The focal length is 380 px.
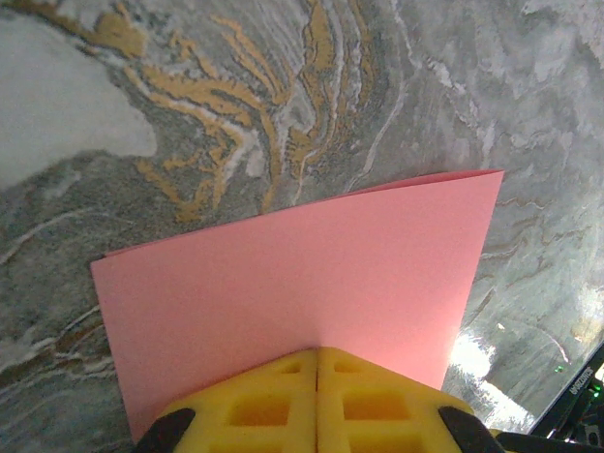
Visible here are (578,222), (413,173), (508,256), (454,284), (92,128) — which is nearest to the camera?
(92,128)

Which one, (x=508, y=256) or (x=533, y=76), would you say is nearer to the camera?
(x=533, y=76)

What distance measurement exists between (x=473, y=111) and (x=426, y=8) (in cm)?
3.3

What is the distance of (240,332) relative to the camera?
0.242 feet

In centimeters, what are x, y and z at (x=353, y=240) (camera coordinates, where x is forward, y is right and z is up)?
(8.4, 1.1, -0.3)

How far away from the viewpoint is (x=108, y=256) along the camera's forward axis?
0.178 ft

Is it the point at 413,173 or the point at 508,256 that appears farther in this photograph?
the point at 508,256

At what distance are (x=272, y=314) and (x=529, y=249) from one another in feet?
0.433

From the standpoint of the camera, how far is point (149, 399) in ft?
0.219

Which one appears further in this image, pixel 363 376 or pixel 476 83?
pixel 476 83

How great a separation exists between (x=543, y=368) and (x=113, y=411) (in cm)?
28.5

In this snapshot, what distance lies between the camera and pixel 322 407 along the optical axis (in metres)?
0.064

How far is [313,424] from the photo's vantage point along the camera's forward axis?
60mm

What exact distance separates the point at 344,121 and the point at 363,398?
0.052 metres

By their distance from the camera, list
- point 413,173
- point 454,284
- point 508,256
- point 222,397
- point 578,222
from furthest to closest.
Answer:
point 578,222 → point 508,256 → point 454,284 → point 413,173 → point 222,397

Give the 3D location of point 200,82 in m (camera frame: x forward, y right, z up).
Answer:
(0.054, -0.014, 0.020)

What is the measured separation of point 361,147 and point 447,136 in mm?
30

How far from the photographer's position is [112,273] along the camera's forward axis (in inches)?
2.18

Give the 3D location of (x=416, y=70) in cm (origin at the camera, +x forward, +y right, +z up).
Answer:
(8.0, 2.4, 3.3)

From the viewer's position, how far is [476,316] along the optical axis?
14.8 cm

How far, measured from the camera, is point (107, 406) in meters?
0.063

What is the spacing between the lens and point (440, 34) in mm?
81

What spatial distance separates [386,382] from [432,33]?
0.072m
